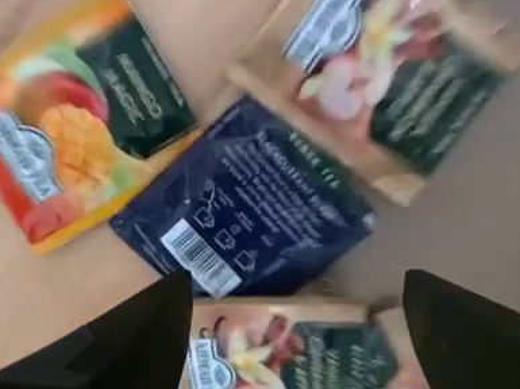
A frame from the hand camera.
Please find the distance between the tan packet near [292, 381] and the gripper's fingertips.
7 cm

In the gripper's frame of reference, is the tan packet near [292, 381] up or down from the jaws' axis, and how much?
down by 6 cm

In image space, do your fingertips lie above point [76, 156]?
no

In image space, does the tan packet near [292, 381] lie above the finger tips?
no

